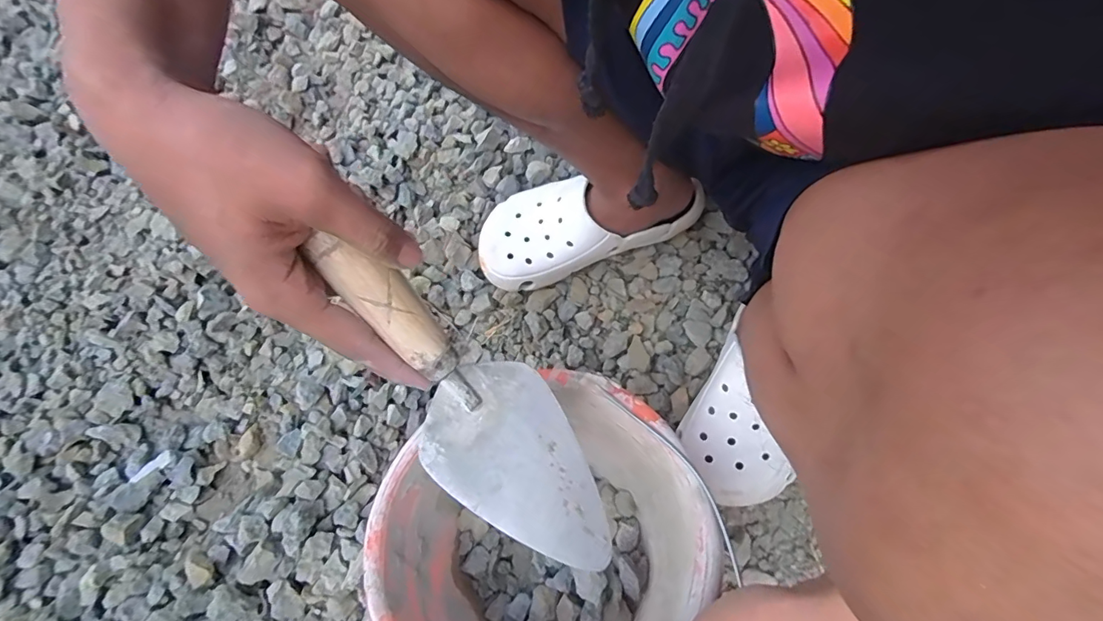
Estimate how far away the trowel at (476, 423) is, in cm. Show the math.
Opposite edges: (316, 232), (602, 570)
Physical size ≈ 26.2 cm
Size in pixels = sqrt((602 - 316)^2 + (570 - 232)^2) = 443 px
Focal length ≈ 480 px
Distance from the camera = focal length * physical size / size in pixels = 480 * 26.2 / 443 = 28.4 cm
